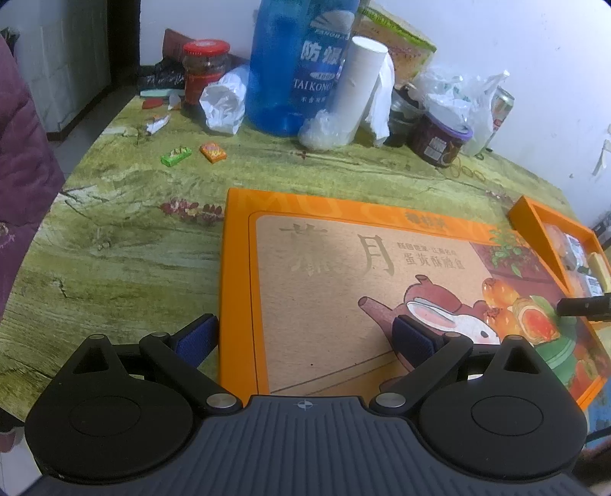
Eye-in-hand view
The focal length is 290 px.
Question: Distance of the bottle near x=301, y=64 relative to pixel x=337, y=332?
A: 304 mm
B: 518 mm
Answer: A

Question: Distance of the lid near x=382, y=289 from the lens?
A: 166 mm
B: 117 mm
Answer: A

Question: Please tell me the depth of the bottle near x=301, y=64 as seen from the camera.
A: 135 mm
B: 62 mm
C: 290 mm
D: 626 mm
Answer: C

